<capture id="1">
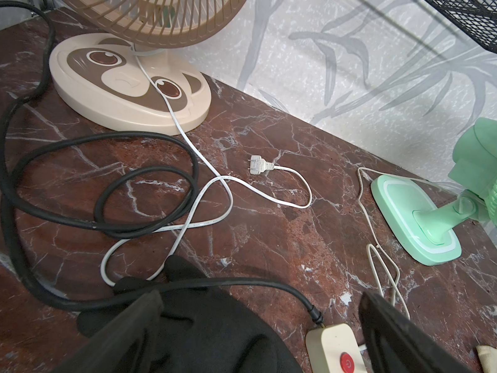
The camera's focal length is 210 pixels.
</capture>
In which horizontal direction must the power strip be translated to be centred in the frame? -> Left
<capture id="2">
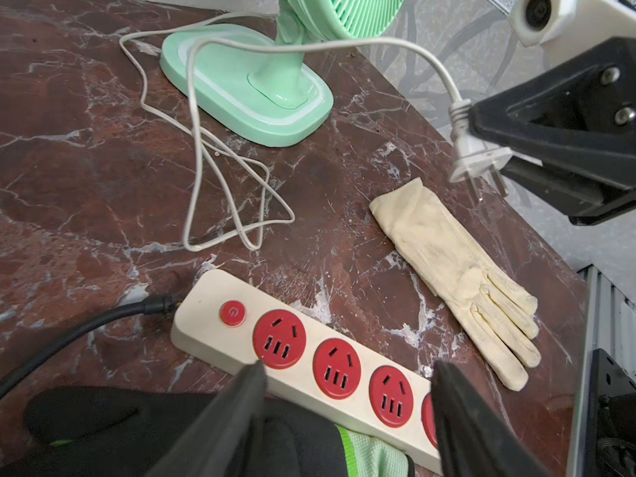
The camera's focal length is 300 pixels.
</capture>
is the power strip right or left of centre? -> Left
